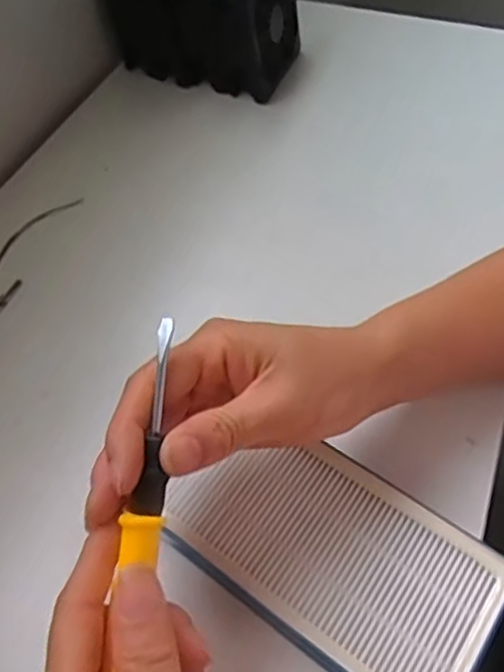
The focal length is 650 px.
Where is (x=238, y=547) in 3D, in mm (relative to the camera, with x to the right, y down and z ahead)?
(-7, 102, 321)

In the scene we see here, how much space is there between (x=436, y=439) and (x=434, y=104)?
0.33m

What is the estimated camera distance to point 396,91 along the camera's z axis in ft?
1.89

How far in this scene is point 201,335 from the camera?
279 mm

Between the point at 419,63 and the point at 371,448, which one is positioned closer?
the point at 371,448

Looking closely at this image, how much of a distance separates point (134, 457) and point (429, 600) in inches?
6.20

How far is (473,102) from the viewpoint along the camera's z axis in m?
0.56

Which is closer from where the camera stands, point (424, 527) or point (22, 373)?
point (424, 527)

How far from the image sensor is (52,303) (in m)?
0.43

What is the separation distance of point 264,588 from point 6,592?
0.432 ft

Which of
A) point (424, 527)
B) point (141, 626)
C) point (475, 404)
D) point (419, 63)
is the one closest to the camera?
point (141, 626)

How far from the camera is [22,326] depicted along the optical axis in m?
0.42

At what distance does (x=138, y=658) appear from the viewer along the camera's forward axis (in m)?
0.22

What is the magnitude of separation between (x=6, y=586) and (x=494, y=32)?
1.978ft

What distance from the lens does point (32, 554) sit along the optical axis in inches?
13.69

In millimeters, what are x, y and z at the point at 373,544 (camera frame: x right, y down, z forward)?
(59, 100, 319)

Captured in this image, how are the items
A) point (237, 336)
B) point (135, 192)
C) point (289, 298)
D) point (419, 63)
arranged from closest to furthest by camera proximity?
1. point (237, 336)
2. point (289, 298)
3. point (135, 192)
4. point (419, 63)

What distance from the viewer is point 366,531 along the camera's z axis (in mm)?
322

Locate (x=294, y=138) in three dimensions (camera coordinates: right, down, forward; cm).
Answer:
(3.5, -16.7, 54.0)

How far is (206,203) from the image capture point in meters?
0.49

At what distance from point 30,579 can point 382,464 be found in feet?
0.64

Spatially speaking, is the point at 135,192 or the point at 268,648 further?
the point at 135,192

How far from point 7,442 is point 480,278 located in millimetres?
284
